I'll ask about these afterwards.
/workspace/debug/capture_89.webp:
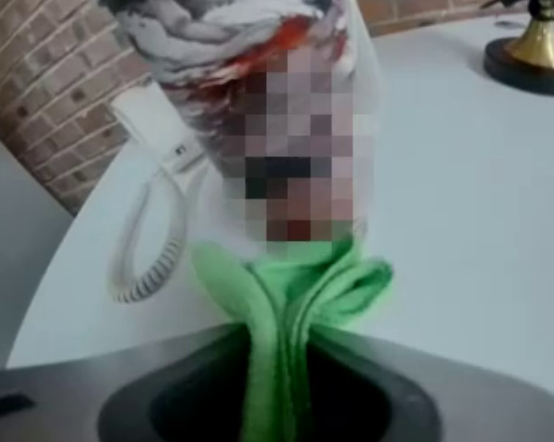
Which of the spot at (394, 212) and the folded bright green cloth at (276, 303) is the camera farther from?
the spot at (394, 212)
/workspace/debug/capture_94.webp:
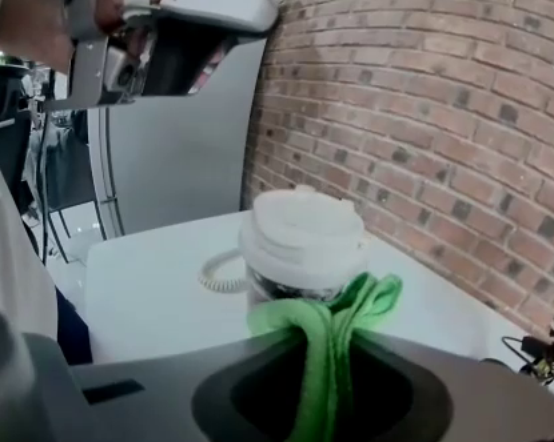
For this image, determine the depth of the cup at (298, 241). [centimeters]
10.1 centimeters
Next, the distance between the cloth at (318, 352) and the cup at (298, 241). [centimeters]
5.9 centimeters
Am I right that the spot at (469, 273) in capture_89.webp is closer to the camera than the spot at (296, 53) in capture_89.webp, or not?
no
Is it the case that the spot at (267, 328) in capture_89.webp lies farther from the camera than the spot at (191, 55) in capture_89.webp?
yes
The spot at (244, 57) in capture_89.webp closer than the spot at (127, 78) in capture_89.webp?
yes
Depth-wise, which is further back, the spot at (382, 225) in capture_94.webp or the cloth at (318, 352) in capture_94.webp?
the spot at (382, 225) in capture_94.webp
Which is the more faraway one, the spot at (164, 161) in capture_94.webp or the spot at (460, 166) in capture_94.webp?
the spot at (164, 161) in capture_94.webp
